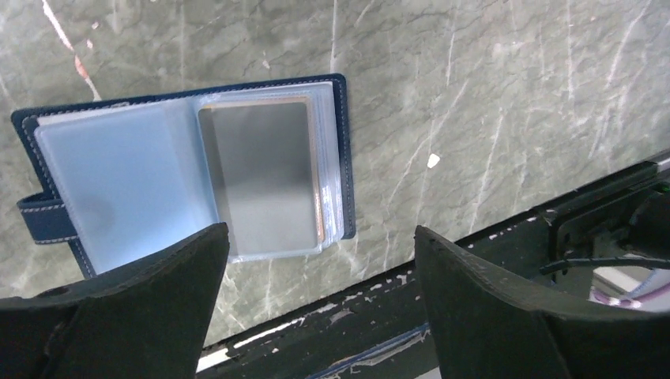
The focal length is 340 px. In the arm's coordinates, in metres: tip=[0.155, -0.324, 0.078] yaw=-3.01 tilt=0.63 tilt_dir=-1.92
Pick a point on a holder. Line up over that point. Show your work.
Holder: at (321, 229)
Going straight down, the gripper lands at: (297, 196)
Gap right in the picture ≈ 0.014 m
Gap up in the picture ≈ -0.022 m
Picture right, in the arm's axes = (cos(yaw), sin(yaw)) = (cos(-3.01), sin(-3.01)) = (-0.991, -0.131)
Picture up, in the arm's axes = (-sin(yaw), cos(yaw)) = (0.131, -0.991)
Move = gap right · picture right + gap up · picture up = 0.014 · (-0.991, -0.131) + (-0.022) · (0.131, -0.991) = (-0.017, 0.020) m
Goal = tip + move = (0.155, -0.324) + (-0.017, 0.020) = (0.138, -0.304) m
Length of the move = √((-0.017)² + 0.020²) = 0.026 m
Lined up before moving (within 0.02 m)? 0.026 ≥ 0.02, so no
